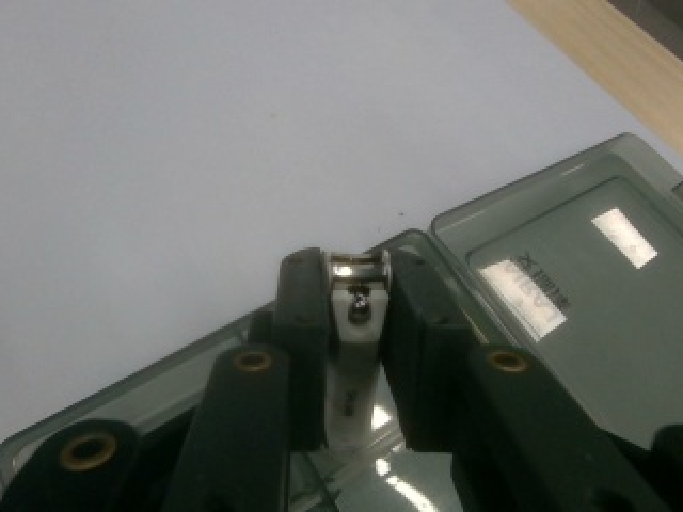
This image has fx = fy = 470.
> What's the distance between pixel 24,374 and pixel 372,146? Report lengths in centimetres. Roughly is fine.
16
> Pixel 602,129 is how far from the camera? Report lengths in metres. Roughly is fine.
0.24
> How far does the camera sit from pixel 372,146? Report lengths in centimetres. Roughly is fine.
21
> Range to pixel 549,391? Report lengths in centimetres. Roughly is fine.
6
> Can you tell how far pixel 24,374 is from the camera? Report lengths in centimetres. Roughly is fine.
15
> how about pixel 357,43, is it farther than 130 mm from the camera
yes
